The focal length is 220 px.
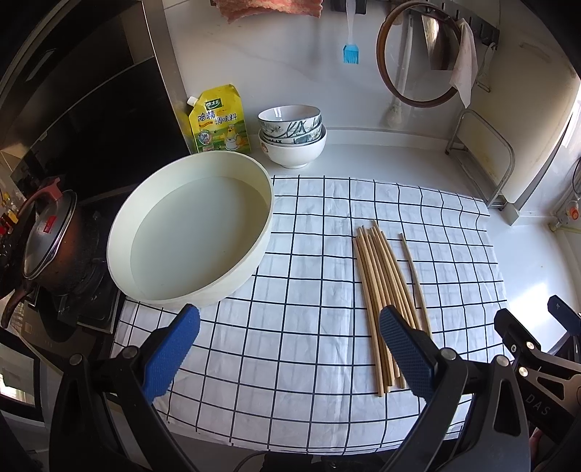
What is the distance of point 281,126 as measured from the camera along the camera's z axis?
0.320m

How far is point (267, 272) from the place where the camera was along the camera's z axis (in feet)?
1.011

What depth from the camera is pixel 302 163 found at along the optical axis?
15.67 inches

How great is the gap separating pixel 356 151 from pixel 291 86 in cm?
20.2

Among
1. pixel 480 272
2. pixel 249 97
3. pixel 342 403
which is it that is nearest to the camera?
pixel 342 403

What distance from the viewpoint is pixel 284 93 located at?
0.379 meters

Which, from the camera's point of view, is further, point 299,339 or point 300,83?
point 300,83

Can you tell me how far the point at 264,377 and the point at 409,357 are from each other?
209 millimetres

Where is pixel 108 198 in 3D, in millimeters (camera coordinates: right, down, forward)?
(-492, -122, 449)

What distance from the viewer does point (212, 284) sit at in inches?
8.69

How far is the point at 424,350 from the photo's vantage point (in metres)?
0.067

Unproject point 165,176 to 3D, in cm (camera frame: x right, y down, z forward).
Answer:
(-23.3, -12.6, 35.7)

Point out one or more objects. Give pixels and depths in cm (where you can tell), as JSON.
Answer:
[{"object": "round white basin", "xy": [188, 236], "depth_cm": 32.3}, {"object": "pot", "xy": [47, 240]}, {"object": "yellow seasoning pouch", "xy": [218, 119], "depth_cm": 40.4}, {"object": "single chopstick", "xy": [414, 276], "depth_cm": 28.6}]

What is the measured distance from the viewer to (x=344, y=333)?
25.5cm

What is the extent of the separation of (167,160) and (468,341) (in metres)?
0.635

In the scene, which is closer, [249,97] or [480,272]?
[480,272]

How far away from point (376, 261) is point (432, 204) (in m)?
0.169

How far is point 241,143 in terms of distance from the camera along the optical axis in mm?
443
